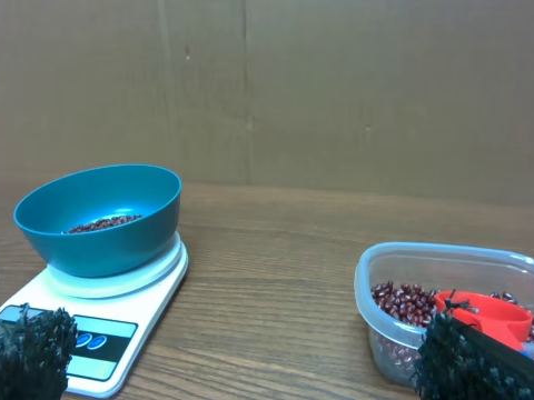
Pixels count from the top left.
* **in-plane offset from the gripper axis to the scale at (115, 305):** Left: 5.2 in and down: 6.4 in
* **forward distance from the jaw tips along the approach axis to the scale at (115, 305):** 7.8 in
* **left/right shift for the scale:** Left: 5.2 in
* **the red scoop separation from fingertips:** 9.0 in
